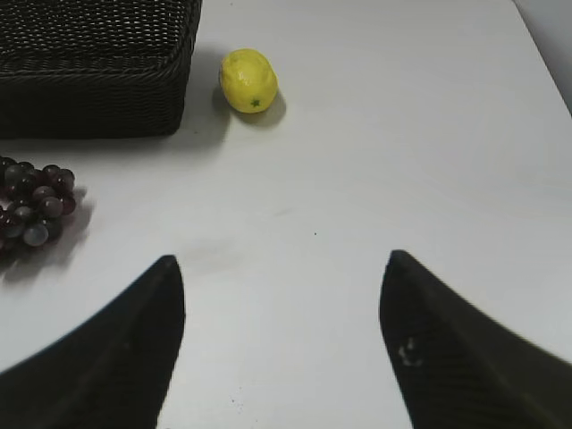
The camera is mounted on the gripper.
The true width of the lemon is 6.1 centimeters.
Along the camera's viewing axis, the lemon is 47.3 centimeters out.
